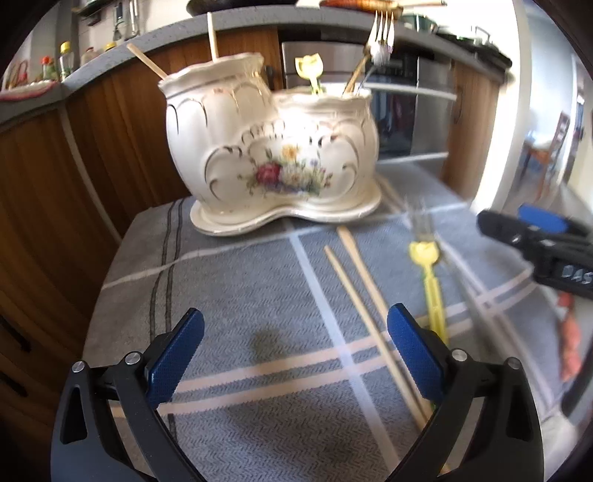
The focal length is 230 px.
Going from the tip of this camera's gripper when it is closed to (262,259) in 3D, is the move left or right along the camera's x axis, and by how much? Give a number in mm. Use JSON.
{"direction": "left", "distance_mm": 28}

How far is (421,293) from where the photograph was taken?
14.8 cm

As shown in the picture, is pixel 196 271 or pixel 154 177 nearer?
pixel 196 271

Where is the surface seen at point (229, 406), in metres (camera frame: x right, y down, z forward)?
(-0.038, 0.093, 0.103)

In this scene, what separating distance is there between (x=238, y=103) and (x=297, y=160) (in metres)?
0.058

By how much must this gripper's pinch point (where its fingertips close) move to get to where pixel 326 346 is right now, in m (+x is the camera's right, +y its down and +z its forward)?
(0.018, 0.027, -0.001)

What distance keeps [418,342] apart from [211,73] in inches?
7.18

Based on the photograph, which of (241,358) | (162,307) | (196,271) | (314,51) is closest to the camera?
(241,358)

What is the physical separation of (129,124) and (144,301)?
37.9 centimetres

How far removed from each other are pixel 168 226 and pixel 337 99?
215 millimetres

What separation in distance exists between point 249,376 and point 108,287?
177 millimetres

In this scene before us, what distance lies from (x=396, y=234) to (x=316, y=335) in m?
0.120

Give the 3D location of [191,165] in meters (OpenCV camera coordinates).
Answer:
(-0.076, -0.058, 0.145)

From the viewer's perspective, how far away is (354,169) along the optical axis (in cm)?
15.6

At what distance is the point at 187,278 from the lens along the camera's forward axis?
0.177 metres

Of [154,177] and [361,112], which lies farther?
[154,177]

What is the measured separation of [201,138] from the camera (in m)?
0.131

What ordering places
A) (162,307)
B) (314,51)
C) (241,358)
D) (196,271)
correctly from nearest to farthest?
1. (241,358)
2. (162,307)
3. (196,271)
4. (314,51)

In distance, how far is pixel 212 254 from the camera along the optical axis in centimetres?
19.7

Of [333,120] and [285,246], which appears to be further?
[285,246]

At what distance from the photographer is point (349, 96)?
0.126 metres

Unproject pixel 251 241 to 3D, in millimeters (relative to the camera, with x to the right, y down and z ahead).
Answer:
(-41, -3, 205)

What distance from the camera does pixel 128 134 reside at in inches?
12.72

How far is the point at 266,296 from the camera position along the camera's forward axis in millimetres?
160

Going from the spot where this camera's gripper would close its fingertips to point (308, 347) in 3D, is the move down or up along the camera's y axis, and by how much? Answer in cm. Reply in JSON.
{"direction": "down", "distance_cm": 2.8}

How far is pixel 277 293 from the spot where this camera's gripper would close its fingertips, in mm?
34

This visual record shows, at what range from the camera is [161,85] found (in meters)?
0.111
